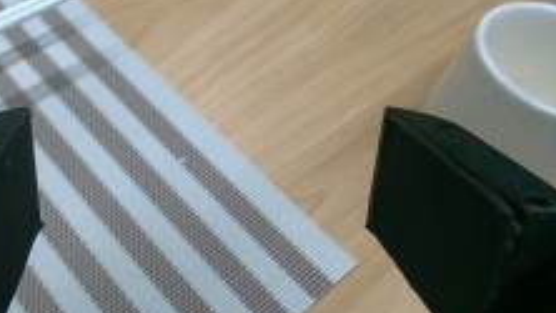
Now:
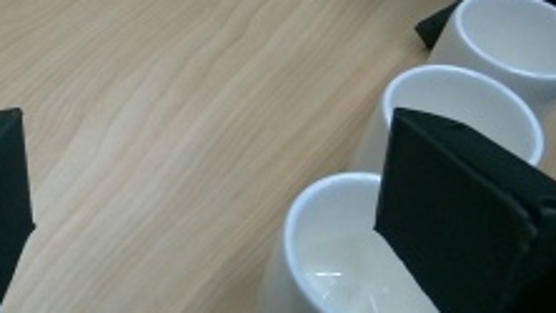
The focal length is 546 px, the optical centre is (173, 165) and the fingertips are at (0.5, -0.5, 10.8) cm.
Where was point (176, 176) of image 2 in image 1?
[342, 28]
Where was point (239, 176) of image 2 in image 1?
[400, 38]
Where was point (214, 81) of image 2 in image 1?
out of view
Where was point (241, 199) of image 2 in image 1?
[401, 56]
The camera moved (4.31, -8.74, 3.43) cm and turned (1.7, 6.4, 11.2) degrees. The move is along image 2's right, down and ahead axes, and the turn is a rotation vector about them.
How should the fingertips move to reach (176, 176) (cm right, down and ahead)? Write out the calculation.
Match in image 1: (342, 28)
Lens distortion: small
Without the rotation = (342, 28) rotated by (-1.7, -6.4, -11.2) degrees = (250, 25)
Shift in y = 25 − 176 = -151 px
Pixels from centre = 25 − 165 = -140 px
Depth = (focal length × move down − pixels from centre × move ahead) ÷ shift = (546 × (-8.74) − (-140) × 3.43) ÷ (-151) = (-4772.04 − (-480.2)) ÷ (-151) = -4291.84 ÷ (-151) = 28.4 cm
Right of the camera = (x − centre x) × depth ÷ focal length = (176 − 173) × 28.4 ÷ 546 = 0.2 cm
Down from the camera = (y − centre y) × depth ÷ focal length = (176 − 165) × 28.4 ÷ 546 = 0.6 cm
From the fingertips = (right, down, depth) − fingertips = (0.2, 0.6, 28.4) − (0.5, -0.5, 10.8) = (-0.3, 1.1, 17.6) cm
Between the fingers? no
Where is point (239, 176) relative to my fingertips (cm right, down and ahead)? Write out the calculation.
Match in image 1: (400, 38)
Lens distortion: small
Without the rotation = (400, 38) rotated by (-1.7, -6.4, -11.2) degrees = (305, 25)
Shift in y = 25 − 176 = -151 px
Pixels from centre = 25 − 165 = -140 px
Depth = (focal length × move down − pixels from centre × move ahead) ÷ shift = (546 × (-8.74) − (-140) × 3.43) ÷ (-151) = (-4772.04 − (-480.2)) ÷ (-151) = -4291.84 ÷ (-151) = 28.4 cm
Right of the camera = (x − centre x) × depth ÷ focal length = (239 − 173) × 28.4 ÷ 546 = 3.4 cm
Down from the camera = (y − centre y) × depth ÷ focal length = (176 − 165) × 28.4 ÷ 546 = 0.6 cm
From the fingertips = (right, down, depth) − fingertips = (3.4, 0.6, 28.4) − (0.5, -0.5, 10.8) = (2.9, 1.1, 17.6) cm
Between the fingers? no
